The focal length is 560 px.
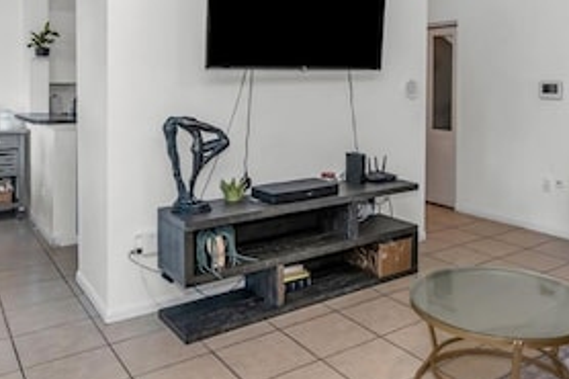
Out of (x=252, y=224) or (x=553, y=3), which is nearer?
(x=252, y=224)

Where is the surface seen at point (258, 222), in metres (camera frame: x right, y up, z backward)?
(-0.15, -0.21, -3.87)

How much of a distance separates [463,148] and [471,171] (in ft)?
0.86

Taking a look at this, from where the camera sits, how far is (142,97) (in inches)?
136

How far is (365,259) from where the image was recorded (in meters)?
4.09

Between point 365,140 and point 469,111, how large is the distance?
1845 mm

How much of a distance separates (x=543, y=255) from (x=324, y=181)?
2067mm

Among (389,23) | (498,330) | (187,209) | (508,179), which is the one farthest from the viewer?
(508,179)

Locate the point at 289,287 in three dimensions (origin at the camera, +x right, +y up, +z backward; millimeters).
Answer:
(59, -634, -3784)

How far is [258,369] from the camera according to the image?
292 cm

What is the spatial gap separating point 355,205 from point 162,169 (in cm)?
130

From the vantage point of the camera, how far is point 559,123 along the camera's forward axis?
16.0ft

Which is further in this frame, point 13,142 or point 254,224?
point 13,142

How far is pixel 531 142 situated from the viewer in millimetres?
5157

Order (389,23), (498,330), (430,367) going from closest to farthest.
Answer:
(498,330)
(430,367)
(389,23)

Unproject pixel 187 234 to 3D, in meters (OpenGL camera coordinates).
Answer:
(-0.52, -0.24, -3.24)

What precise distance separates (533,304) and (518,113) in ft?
10.7

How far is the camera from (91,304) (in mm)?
3795

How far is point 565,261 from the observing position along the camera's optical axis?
4.35 metres

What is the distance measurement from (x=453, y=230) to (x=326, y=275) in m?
1.88

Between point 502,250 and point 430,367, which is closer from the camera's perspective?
point 430,367

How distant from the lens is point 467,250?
4.69 m

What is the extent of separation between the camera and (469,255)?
4.58m
